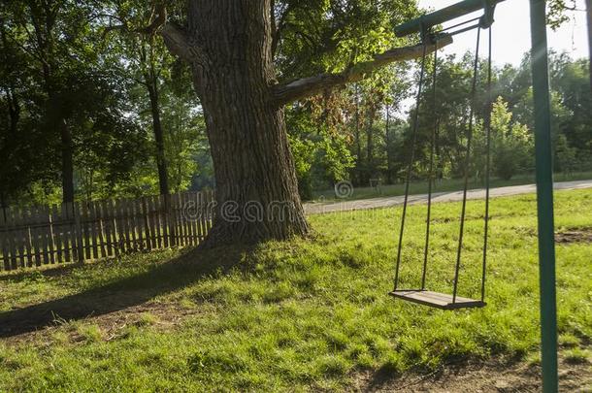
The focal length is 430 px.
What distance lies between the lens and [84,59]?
1741 cm

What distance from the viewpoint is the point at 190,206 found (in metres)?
12.4

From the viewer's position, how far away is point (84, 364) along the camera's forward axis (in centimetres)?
370

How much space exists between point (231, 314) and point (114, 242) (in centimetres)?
795

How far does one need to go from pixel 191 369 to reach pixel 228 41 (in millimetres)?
5604

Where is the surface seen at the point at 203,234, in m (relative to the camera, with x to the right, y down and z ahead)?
(-2.69, 1.10, 12.38)

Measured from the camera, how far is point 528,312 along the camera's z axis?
13.6 ft

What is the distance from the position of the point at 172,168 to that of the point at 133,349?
2457cm

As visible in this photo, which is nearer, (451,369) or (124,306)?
(451,369)

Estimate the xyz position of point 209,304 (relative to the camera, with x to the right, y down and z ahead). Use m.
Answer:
(-1.08, 1.34, 5.29)

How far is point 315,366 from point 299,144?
13995 mm

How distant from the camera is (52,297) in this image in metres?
6.57

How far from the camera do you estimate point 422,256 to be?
6777mm

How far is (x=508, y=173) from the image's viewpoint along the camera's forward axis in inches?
1264

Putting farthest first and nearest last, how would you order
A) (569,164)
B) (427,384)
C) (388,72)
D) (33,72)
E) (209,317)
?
(569,164) → (33,72) → (388,72) → (209,317) → (427,384)

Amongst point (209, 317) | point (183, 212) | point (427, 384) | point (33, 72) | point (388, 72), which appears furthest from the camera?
point (33, 72)

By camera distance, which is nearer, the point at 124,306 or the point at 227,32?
the point at 124,306

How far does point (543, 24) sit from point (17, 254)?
1182 centimetres

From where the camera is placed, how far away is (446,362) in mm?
3449

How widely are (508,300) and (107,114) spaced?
17136 millimetres

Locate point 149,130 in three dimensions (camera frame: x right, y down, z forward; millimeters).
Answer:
(-8107, -3663, 23703)

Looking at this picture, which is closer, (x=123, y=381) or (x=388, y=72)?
(x=123, y=381)

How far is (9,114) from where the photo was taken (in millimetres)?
18266
